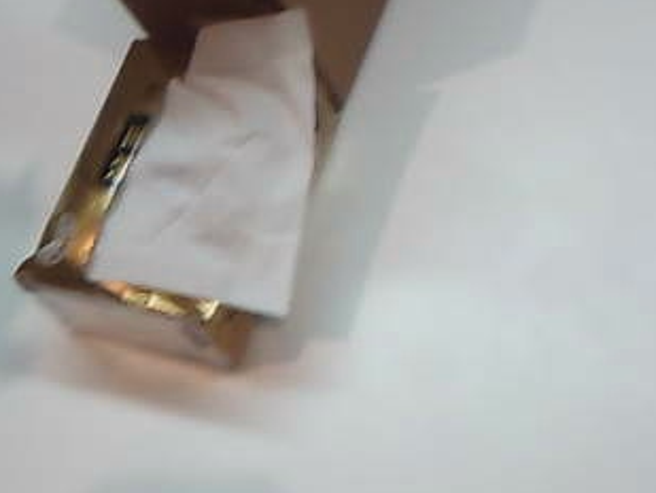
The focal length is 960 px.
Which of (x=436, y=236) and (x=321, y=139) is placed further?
(x=321, y=139)

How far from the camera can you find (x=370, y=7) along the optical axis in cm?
49.1

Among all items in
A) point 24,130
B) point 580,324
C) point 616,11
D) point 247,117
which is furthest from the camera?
point 24,130

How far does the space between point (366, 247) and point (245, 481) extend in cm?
11.9

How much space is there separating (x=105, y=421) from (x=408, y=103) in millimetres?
210

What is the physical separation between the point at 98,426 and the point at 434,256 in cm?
17.4

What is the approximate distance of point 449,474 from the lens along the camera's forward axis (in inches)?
14.94

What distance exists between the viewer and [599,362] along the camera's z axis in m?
0.38

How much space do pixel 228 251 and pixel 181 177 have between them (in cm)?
4.0

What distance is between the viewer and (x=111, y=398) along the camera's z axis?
45.0 centimetres

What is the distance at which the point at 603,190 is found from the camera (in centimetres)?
41.7

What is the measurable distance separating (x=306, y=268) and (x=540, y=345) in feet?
0.38

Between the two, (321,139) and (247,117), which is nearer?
(247,117)

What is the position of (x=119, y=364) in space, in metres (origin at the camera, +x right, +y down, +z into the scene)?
(-0.100, 0.056, 0.458)

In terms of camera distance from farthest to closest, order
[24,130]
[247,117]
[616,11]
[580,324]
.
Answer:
1. [24,130]
2. [616,11]
3. [247,117]
4. [580,324]

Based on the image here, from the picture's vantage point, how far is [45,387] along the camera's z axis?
46.6cm

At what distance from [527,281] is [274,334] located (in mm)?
115

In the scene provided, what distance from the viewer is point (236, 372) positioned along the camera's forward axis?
1.424 ft

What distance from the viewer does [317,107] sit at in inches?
18.03

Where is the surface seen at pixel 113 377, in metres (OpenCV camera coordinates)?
(-0.102, 0.062, 0.455)

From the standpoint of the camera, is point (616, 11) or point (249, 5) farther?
point (616, 11)

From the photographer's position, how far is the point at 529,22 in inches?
18.62

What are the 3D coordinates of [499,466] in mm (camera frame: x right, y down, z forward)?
(67, 86, 375)
